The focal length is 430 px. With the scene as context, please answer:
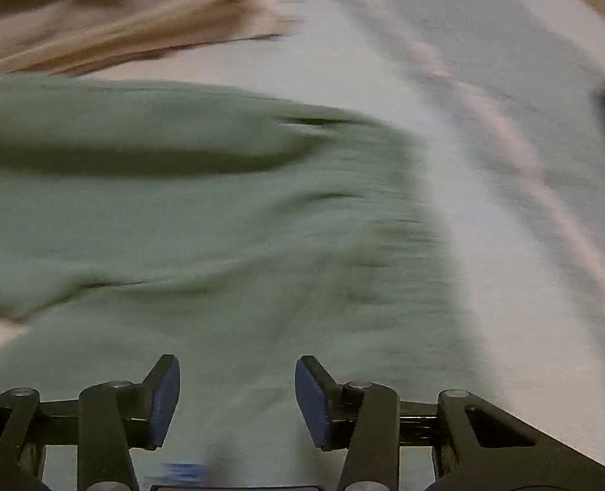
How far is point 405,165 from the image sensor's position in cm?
41.6

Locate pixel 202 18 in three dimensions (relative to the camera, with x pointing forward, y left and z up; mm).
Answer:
(505, 119, 296)

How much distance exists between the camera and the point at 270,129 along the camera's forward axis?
1.277 feet

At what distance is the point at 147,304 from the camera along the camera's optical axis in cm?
30.9

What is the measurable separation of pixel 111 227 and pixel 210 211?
0.09m

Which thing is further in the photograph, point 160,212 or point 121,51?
point 121,51

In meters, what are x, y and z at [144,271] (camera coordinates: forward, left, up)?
(0.325, 0.122, -0.020)

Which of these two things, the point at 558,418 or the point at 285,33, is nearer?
the point at 558,418

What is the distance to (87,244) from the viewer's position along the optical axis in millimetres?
334

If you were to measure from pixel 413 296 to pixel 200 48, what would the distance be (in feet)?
1.39

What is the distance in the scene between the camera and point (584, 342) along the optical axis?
1.040ft

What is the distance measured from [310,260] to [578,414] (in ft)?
0.84

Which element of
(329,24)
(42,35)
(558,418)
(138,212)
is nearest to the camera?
(558,418)

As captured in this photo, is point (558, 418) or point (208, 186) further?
point (208, 186)

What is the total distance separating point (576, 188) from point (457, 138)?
0.488ft

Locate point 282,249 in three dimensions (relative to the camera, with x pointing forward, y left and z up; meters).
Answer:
(0.338, 0.015, -0.003)

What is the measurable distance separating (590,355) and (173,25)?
0.59 meters

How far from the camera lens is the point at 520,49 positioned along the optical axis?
57.5cm

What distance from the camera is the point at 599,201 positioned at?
0.41 metres

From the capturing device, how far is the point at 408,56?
53.6 cm

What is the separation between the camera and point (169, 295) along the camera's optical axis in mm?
313

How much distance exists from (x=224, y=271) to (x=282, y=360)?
0.08 metres

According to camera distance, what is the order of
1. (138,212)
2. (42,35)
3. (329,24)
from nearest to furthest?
(138,212) → (42,35) → (329,24)
